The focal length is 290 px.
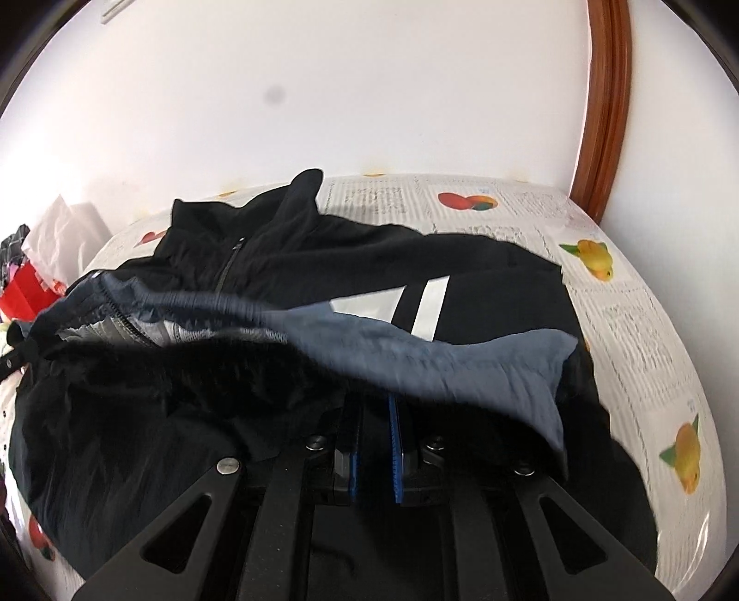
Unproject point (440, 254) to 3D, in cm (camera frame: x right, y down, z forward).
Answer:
(6.0, -5.0, 23.5)

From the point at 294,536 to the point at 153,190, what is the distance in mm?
596

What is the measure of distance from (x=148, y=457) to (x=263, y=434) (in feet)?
0.298

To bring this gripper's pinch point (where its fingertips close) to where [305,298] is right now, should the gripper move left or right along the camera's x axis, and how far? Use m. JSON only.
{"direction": "left", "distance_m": 0.053}

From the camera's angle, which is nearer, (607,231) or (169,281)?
(169,281)

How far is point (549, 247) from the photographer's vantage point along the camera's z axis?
281mm

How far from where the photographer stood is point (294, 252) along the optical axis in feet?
0.816

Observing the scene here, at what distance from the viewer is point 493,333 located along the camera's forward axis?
7.26 inches

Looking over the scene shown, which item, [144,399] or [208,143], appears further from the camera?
[208,143]

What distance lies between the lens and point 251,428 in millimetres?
152

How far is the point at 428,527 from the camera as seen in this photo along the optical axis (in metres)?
0.107

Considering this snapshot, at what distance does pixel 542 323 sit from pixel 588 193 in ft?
1.364

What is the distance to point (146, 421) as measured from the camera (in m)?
0.146

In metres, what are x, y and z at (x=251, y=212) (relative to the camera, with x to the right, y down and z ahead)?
(-0.140, -0.118, 0.296)

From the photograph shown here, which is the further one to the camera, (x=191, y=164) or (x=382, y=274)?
(x=191, y=164)

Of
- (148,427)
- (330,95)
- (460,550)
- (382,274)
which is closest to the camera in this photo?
(460,550)

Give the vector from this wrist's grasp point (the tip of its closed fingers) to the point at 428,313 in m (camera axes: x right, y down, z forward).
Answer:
(0.040, -0.037, 0.072)

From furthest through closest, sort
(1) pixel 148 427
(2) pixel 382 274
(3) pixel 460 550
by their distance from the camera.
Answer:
(2) pixel 382 274 → (1) pixel 148 427 → (3) pixel 460 550

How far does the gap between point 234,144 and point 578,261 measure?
51.9cm

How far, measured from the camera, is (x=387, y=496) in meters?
0.119

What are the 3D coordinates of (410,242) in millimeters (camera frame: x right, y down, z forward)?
(34, -63, 243)

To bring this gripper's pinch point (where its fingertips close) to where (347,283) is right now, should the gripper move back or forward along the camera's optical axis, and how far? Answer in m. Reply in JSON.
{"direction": "forward", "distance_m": 0.101}

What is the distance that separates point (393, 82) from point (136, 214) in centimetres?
54.4

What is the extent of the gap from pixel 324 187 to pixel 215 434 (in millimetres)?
374

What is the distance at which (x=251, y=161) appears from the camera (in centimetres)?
39.3

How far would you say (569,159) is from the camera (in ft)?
1.214

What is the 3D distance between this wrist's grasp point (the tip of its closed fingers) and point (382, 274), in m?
0.123
